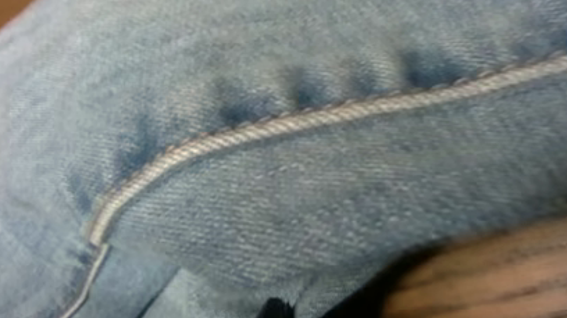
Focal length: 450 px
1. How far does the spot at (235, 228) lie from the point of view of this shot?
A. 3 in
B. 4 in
A.
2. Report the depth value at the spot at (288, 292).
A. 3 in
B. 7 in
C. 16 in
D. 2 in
A.
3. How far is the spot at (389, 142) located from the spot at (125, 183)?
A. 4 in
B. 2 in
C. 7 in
B.
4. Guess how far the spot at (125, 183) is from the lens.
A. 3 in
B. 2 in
A.
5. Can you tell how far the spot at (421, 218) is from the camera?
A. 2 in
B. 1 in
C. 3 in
C.
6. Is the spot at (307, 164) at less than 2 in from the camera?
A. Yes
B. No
B.
